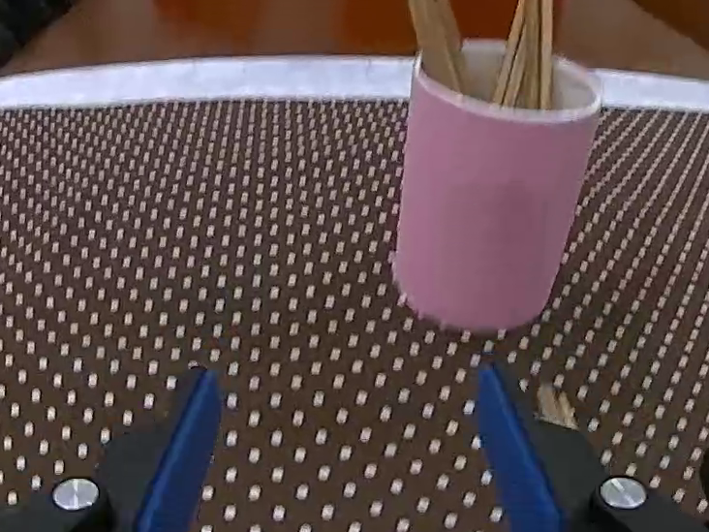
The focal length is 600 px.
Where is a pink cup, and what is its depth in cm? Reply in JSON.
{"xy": [492, 180], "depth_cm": 21.8}
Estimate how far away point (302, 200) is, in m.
0.34
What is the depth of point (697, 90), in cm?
50.9
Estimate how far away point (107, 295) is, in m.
0.27
